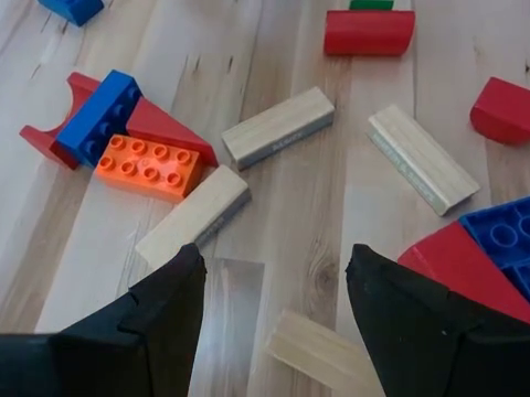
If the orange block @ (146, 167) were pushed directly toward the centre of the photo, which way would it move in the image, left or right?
right
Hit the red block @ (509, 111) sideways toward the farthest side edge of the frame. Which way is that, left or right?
left
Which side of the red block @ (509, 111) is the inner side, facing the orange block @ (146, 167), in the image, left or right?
left
